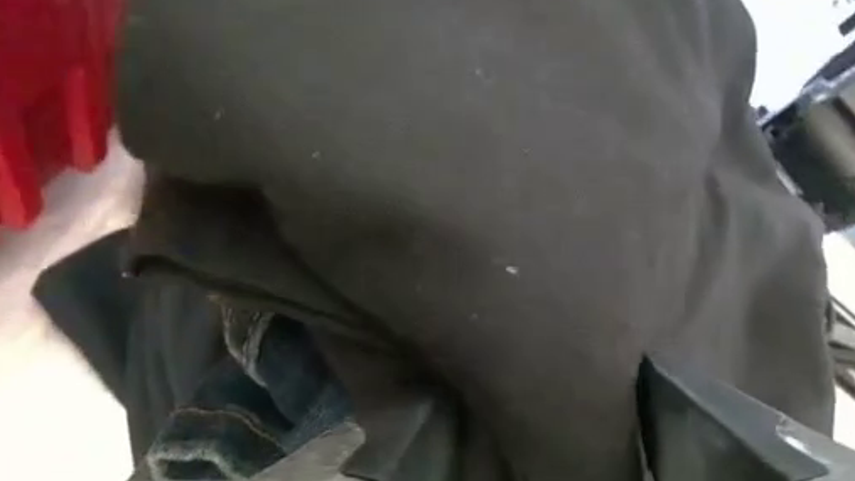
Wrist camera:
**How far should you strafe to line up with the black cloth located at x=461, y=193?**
Left: 16 mm.

